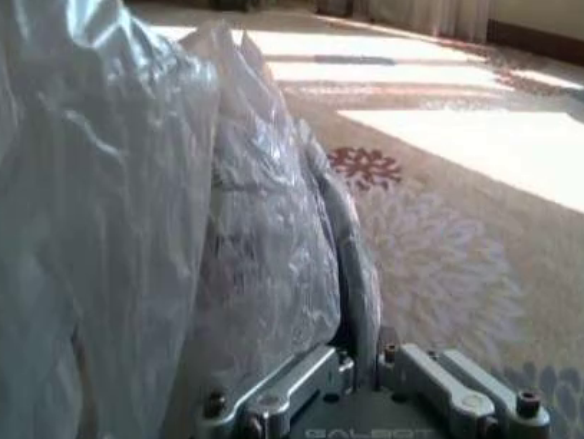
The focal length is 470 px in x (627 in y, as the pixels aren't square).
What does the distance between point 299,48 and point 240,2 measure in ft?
2.475

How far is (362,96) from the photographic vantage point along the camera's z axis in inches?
64.72

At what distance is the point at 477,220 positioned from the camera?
3.430 feet

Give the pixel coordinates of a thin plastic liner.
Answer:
[82,237]

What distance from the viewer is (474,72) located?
6.580 feet

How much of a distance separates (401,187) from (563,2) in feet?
5.793

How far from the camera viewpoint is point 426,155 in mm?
1299

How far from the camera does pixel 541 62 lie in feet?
7.272

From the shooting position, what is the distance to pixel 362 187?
1144 millimetres

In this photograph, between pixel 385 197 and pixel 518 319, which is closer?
pixel 518 319

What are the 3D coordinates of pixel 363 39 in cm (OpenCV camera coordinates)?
(37.1, -69.2, 233.6)

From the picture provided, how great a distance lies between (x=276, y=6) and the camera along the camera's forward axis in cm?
286.6

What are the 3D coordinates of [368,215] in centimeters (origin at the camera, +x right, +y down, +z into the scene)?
(17.3, -0.7, 104.2)

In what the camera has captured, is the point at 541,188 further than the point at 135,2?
No

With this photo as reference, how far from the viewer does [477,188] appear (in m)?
1.159

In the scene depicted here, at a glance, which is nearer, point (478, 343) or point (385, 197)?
point (478, 343)

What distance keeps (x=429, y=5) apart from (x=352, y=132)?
1.492 meters

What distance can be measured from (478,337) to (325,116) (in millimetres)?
840
